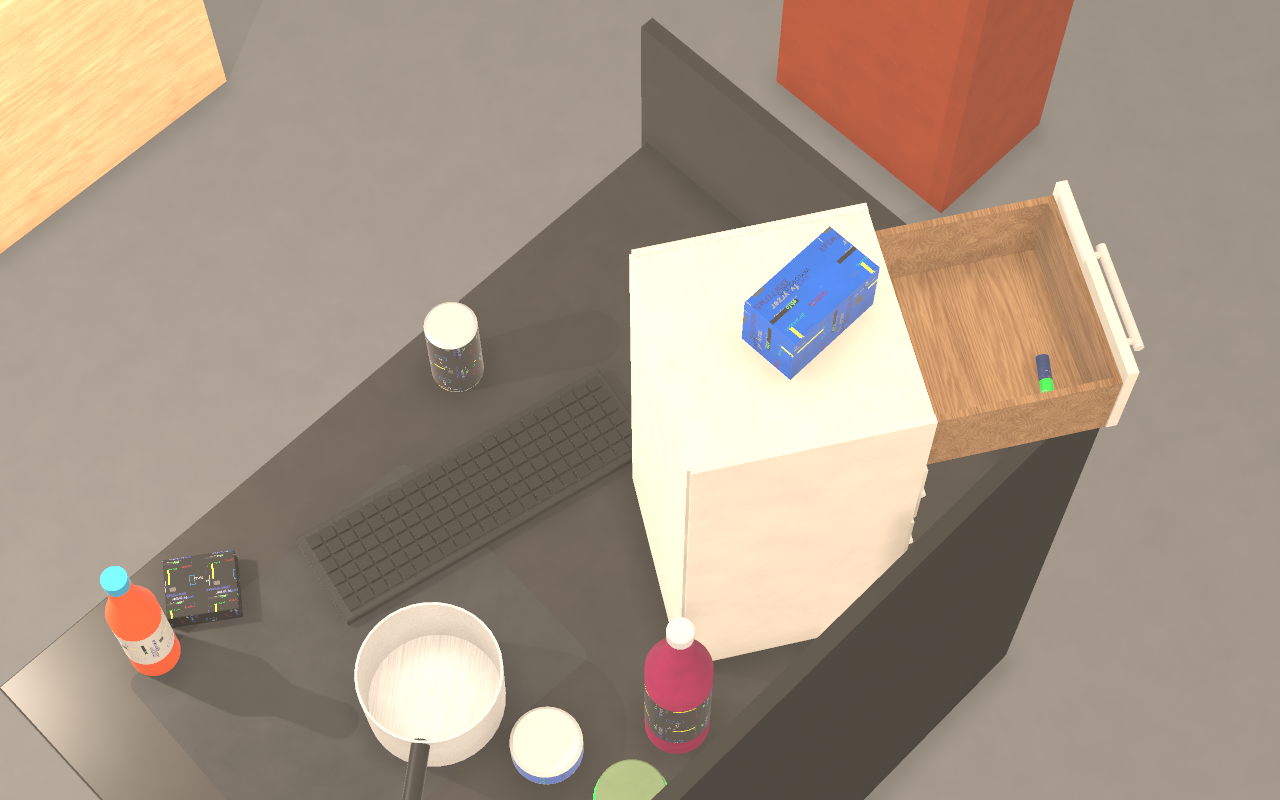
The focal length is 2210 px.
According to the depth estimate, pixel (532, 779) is 2.55 m from the camera.
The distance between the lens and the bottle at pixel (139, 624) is 2.49 m.
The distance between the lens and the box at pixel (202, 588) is 2.64 m.
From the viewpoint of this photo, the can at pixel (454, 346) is 2.68 m away.
